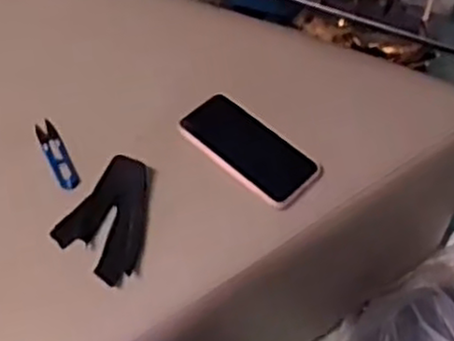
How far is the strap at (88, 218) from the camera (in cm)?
72.9
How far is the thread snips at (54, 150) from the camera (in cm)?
79.7
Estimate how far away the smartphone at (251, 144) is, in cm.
81.9
